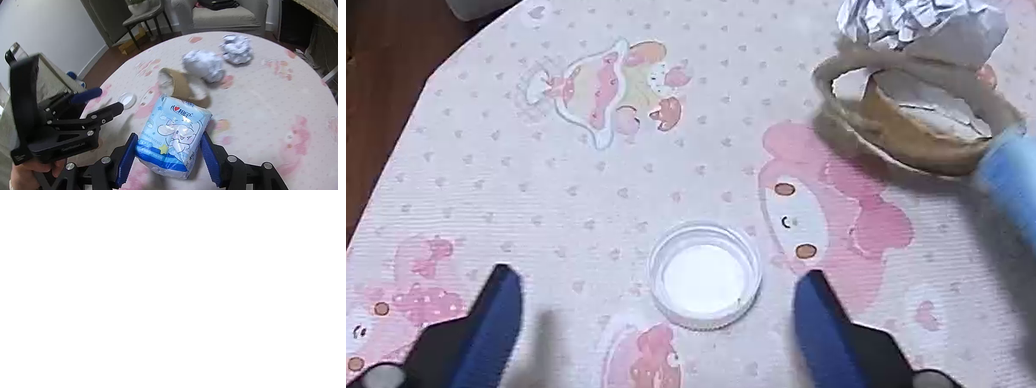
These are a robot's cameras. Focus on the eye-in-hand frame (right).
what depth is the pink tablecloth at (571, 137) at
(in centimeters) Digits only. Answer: 18.4
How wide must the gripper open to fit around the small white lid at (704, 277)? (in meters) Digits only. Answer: 0.032
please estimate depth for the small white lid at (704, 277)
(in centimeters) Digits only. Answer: 14.7
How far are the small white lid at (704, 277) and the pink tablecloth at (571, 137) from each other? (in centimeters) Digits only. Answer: 7.0
